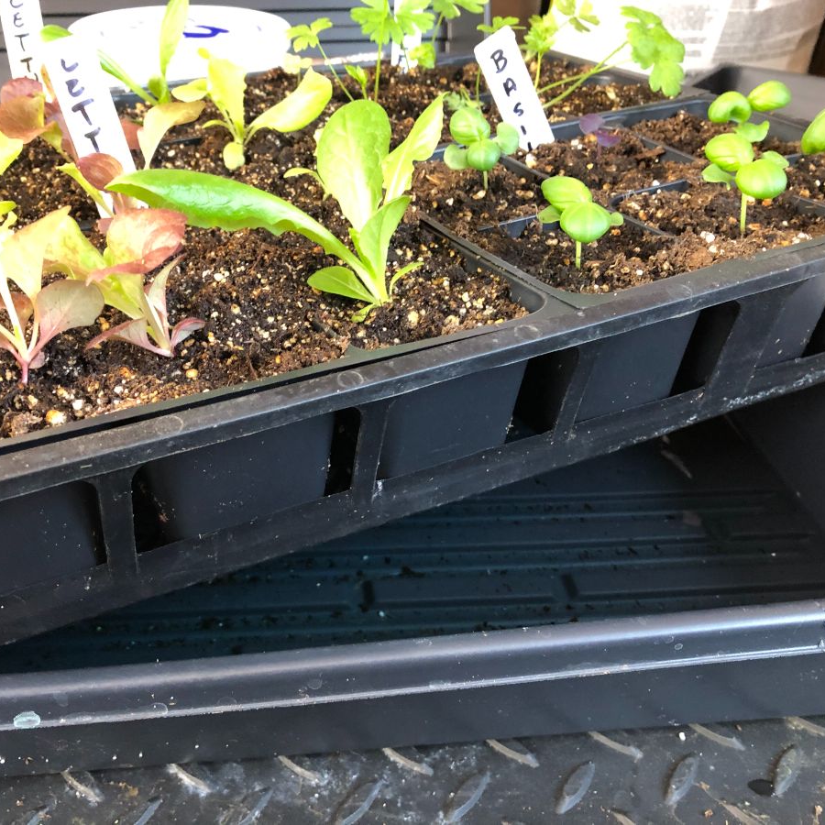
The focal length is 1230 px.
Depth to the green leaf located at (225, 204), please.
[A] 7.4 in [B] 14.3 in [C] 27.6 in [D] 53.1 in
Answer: [B]
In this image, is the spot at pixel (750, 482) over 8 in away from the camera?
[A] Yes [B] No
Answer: [A]
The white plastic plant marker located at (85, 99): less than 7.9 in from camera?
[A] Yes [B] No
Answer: [B]
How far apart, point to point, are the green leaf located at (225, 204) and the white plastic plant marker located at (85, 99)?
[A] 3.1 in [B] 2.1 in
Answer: [A]
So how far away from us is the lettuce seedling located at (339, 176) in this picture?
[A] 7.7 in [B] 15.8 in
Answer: [B]
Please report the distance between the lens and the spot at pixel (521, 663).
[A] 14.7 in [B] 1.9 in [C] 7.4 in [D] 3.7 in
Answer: [A]
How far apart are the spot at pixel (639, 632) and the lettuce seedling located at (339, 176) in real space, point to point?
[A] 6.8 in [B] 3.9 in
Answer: [A]
